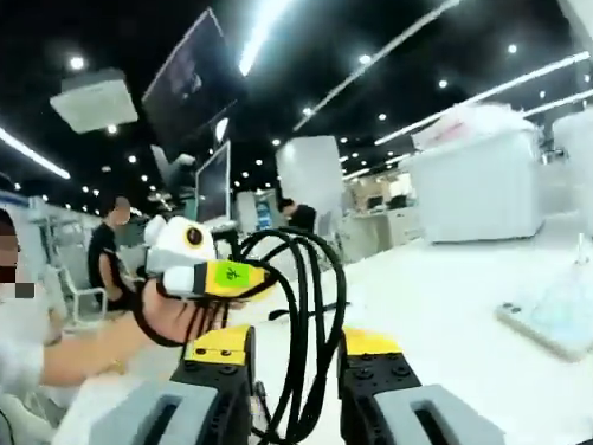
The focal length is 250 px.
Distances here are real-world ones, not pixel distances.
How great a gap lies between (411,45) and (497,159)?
11.082 ft

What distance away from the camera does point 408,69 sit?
10.330 feet

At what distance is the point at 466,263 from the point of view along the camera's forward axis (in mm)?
406

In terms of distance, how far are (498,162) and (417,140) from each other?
12.01 inches

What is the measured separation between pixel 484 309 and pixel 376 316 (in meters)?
0.144

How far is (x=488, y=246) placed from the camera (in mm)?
460

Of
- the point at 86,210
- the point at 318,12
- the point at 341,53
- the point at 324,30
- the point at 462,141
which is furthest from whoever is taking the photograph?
the point at 86,210

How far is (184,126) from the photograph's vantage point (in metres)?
0.851

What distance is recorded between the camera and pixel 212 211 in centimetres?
78.7

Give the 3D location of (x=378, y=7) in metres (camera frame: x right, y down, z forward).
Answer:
(0.906, -2.394, 1.915)

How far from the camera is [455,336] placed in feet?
0.651

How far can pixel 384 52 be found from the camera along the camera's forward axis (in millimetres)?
2511

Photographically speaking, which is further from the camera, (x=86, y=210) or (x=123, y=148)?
(x=86, y=210)

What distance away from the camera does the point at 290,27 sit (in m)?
2.228

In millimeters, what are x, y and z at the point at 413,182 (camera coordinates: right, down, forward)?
(352, -116, 688)

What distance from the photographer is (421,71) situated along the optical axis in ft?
10.444

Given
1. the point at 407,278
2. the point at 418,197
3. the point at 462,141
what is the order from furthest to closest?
the point at 418,197 → the point at 462,141 → the point at 407,278

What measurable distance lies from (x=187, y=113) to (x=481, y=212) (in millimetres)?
999

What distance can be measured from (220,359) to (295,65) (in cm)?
362.1

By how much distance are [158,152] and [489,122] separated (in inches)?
70.55

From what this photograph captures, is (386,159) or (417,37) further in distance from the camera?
(386,159)

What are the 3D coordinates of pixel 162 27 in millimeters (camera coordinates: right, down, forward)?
(-1330, -1862, 1614)

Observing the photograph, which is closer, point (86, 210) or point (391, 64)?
point (391, 64)
